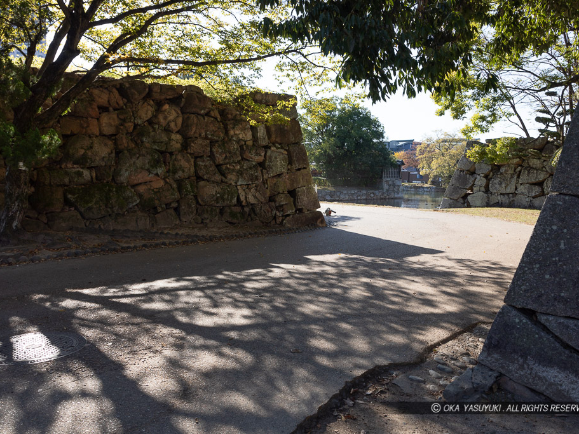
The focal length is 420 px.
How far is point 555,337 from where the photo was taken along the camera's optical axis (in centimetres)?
260

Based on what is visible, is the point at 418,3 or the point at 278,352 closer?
the point at 278,352

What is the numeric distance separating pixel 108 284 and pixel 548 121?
19520 millimetres

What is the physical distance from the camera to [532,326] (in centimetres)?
266

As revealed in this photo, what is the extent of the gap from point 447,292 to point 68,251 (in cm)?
604

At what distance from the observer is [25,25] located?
24.3 ft

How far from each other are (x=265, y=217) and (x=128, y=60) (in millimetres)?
5019

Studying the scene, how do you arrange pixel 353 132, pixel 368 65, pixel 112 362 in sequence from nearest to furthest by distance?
pixel 112 362 → pixel 368 65 → pixel 353 132

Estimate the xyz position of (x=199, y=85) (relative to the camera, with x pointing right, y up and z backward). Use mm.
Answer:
(-2347, 3429, -10947)

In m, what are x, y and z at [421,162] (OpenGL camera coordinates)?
(12.96, 5.32, -40.67)

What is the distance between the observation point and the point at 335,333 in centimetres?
373

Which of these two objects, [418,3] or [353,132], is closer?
[418,3]

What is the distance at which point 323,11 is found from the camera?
4.77m

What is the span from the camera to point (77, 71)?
902 centimetres

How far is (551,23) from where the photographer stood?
7.09 m

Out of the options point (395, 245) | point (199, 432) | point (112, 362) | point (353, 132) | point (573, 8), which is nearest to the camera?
point (199, 432)

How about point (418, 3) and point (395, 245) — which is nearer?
point (418, 3)

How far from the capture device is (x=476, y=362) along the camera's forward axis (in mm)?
3071

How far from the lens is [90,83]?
8109mm

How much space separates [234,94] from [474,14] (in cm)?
577

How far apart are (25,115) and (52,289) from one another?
13.0 feet

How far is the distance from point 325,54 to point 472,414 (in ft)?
12.5

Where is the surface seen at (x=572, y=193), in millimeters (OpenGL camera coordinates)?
(1814, 151, -2618)
